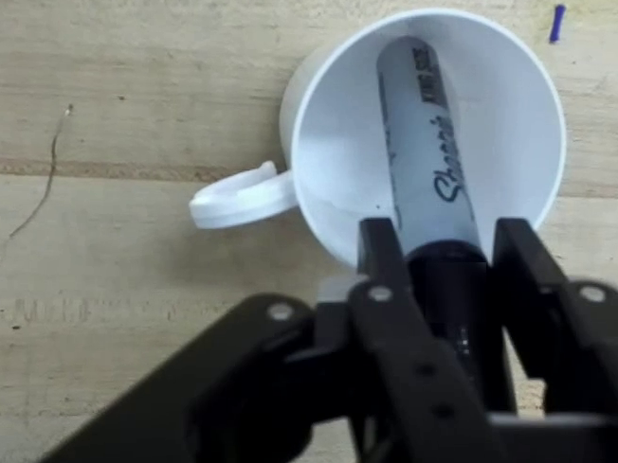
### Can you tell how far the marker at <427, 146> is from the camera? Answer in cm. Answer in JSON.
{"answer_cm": 19.2}

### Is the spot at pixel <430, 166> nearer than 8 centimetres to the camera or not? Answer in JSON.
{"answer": false}

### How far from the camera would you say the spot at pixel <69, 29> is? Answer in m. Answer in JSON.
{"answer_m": 0.236}

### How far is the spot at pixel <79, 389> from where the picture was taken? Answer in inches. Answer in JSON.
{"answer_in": 10.6}

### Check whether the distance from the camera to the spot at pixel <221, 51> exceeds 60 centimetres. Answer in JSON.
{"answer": false}

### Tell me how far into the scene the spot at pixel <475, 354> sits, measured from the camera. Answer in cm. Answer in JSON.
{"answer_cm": 15.1}

